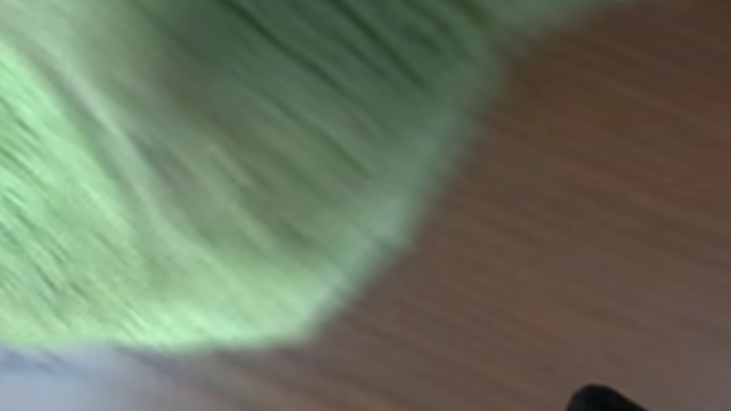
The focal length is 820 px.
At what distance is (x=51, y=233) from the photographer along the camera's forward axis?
0.182 meters

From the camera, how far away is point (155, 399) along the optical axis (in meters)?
0.214

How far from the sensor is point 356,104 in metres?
0.183

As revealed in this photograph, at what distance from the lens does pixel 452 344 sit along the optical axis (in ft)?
0.688

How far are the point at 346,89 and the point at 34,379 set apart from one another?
4.51 inches

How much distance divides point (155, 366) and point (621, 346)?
11.5 centimetres

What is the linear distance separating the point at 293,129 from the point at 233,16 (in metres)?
0.029

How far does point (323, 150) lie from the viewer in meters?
0.187

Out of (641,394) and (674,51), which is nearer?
(674,51)

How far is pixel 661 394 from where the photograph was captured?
0.217 meters

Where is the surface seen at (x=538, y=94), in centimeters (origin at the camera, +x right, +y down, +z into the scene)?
(3.6, -2.4, 18.4)

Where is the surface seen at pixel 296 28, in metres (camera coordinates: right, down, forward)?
(-0.015, -0.038, 0.175)

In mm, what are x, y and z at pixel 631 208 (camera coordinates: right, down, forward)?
(58, 0, 196)

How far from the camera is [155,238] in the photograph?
0.182 metres

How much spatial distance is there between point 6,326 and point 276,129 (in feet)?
0.282

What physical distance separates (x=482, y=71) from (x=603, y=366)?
0.268 ft

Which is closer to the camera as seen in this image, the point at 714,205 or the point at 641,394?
the point at 714,205

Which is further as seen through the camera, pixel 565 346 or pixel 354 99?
pixel 565 346

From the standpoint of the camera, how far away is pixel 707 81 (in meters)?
0.184

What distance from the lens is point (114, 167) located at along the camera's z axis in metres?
0.177

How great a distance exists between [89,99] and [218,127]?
0.030 m
